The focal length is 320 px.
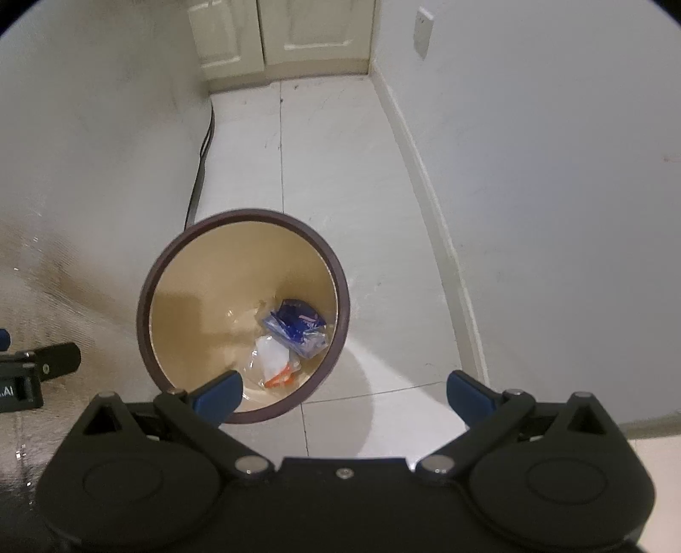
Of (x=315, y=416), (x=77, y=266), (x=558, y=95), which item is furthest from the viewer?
(x=315, y=416)

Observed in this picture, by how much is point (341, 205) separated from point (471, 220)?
29.5 cm

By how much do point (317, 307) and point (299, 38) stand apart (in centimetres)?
85.3

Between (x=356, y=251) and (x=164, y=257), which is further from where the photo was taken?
(x=356, y=251)

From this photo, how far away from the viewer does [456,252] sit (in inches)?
22.13

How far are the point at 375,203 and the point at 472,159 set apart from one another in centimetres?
27.0

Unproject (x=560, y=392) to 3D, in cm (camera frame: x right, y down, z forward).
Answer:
(25.9, 11.8, 31.4)

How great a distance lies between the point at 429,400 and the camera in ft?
1.766

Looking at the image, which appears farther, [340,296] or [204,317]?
[204,317]

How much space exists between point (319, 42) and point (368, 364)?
37.31 inches

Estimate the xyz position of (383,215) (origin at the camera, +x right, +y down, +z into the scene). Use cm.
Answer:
(7.6, -17.5, 67.1)

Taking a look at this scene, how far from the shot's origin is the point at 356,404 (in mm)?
530

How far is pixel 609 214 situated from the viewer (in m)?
0.214

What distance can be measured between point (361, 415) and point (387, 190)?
1.594 ft

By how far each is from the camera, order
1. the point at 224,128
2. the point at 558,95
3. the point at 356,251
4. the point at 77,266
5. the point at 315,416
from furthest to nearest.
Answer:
the point at 224,128 → the point at 356,251 → the point at 315,416 → the point at 77,266 → the point at 558,95

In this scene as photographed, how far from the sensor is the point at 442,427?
521 mm

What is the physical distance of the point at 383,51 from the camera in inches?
28.76

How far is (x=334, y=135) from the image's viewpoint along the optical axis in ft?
2.497

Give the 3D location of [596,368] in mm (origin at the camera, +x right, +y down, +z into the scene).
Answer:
(259, 75, 251)

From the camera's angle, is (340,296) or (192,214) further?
(192,214)

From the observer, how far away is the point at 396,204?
0.684m

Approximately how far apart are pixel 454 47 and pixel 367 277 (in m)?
0.469

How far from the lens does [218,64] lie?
738 millimetres
